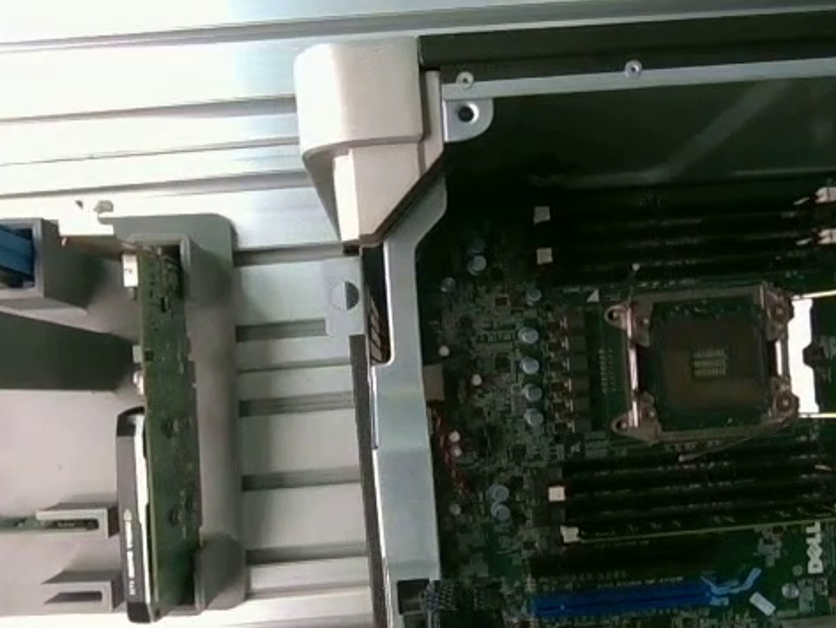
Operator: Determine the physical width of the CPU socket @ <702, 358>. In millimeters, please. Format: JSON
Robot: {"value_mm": 84}
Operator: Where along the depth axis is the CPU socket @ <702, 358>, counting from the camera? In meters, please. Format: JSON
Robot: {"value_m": 0.352}
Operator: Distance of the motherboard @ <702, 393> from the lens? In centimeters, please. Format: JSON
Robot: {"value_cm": 35.2}
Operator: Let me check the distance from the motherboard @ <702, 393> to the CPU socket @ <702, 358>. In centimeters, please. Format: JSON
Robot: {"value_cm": 1.8}
